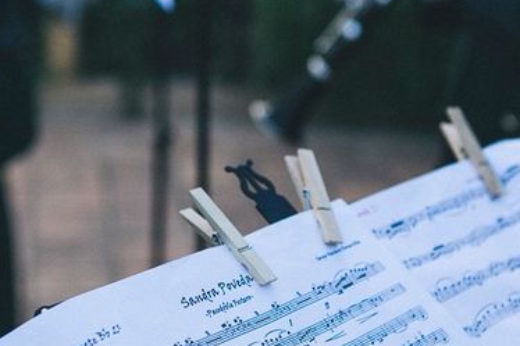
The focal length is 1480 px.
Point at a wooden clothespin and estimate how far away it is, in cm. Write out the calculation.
Location: (225, 235)
Edge pixels: (189, 191), (271, 281)
Size in the image = sqrt((271 - 189)**2 + (281 - 191)**2) = 122 px
True size ~ 6.5 cm
Distance from the camera = focal length * true size / size in the image = 1480 * 6.5 / 122 = 78.9 cm
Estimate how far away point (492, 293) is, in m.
0.842
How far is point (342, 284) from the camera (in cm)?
79.2
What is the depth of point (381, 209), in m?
0.845
